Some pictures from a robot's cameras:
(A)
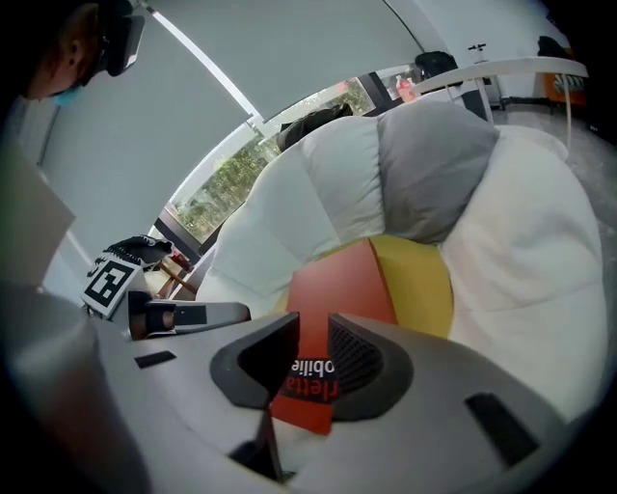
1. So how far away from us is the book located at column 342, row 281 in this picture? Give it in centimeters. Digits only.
20.9
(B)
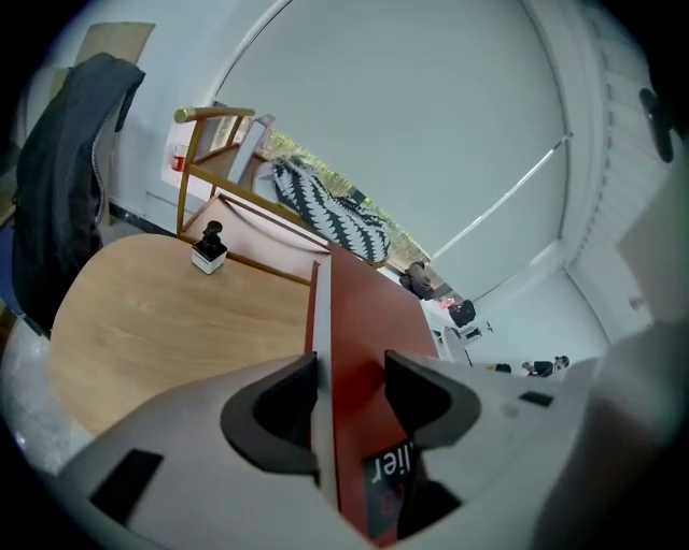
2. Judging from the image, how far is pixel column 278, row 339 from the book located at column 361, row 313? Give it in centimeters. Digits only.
35.6
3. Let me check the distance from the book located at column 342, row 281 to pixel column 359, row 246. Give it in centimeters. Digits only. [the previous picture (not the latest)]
6.4
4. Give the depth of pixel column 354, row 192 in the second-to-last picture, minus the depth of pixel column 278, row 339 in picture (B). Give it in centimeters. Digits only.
-6.1
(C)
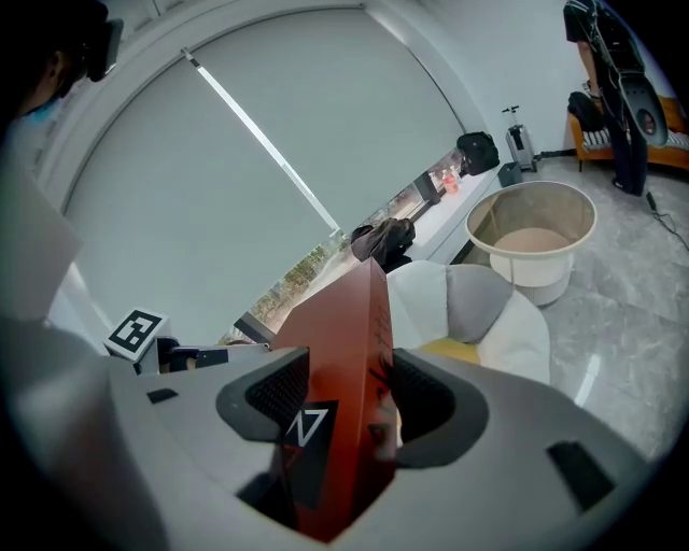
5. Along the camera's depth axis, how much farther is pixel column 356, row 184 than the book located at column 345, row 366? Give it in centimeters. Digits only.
80.2
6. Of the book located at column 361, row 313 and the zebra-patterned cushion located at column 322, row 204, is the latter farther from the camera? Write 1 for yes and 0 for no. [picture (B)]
1
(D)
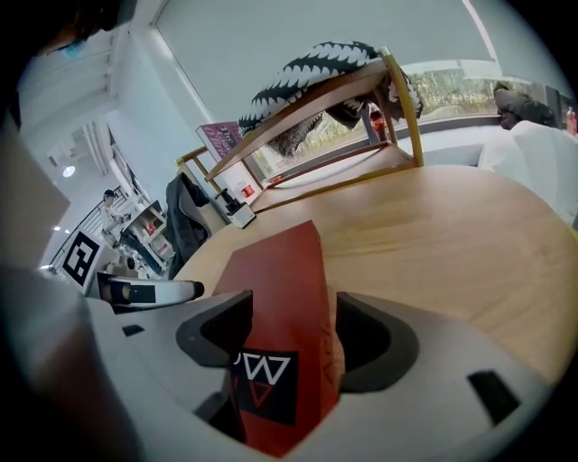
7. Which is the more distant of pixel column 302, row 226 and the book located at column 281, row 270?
pixel column 302, row 226
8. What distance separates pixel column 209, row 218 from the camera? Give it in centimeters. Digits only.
103.0
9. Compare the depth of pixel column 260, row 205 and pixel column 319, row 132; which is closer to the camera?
pixel column 260, row 205
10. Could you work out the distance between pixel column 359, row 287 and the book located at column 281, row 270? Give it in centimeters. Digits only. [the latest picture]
8.9
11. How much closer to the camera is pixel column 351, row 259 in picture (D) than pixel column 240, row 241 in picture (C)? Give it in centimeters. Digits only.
60.3
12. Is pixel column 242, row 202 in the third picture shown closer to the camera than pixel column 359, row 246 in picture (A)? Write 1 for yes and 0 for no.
0
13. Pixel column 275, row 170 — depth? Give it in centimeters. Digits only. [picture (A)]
42.2
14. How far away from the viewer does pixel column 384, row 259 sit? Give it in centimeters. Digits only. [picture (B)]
57.5
